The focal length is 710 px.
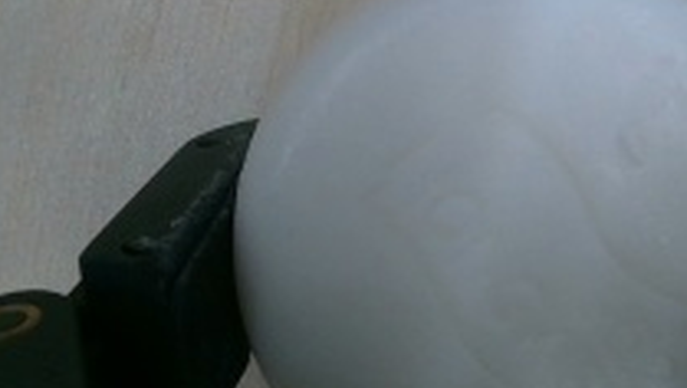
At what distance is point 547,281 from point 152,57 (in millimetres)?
71

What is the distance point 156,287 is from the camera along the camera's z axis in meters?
0.069

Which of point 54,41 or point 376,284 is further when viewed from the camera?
point 54,41

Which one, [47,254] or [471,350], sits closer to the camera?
[471,350]

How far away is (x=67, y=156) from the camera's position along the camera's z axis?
0.115 metres

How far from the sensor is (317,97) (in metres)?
0.071

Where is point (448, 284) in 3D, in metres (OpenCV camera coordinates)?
(0.010, 0.008, 0.067)

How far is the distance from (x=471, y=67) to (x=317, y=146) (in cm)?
1.7

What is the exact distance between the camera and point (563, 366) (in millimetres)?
66

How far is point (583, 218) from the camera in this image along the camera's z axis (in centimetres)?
6.3

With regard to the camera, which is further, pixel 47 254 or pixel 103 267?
pixel 47 254

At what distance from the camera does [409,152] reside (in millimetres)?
67

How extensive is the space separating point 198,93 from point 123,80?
12mm

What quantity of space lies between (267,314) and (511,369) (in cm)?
2.5

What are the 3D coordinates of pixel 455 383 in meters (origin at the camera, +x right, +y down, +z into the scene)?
(0.011, 0.018, 0.068)

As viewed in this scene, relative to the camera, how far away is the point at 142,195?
0.260ft

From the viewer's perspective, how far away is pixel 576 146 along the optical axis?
0.063 m

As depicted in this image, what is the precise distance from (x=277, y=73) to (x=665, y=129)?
0.061 metres

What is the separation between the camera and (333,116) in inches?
2.76

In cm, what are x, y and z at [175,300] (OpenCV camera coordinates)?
(-1.5, 1.0, 7.1)
